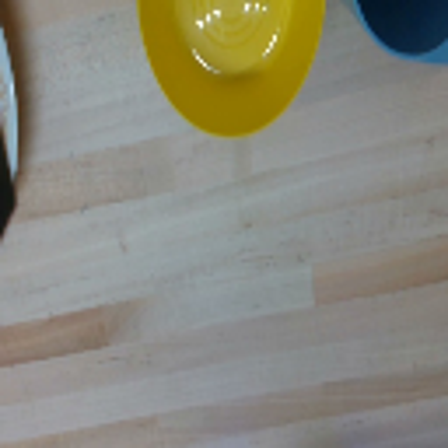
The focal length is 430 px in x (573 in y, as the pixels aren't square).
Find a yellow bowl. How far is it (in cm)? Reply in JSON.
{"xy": [229, 68], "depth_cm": 31.6}
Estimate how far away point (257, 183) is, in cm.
35.4
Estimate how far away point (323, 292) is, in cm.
39.1
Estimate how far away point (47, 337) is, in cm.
40.4
